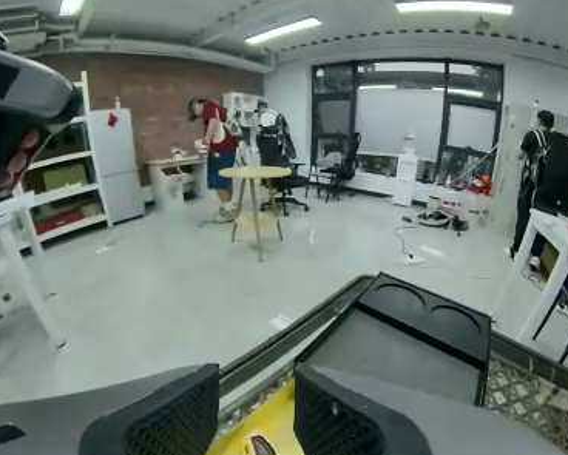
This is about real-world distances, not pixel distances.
> how far is it point (278, 145) to point (99, 138)
A rough figure will do. Tell me briefly.
About 2.3 meters.
> how far is it point (335, 71) to point (133, 201)
A rough figure will do. Tell me briefly.
About 4.4 meters.
> how far is it point (125, 64) to point (57, 296)
A rough figure will do. Tell me briefly.
About 3.4 meters.
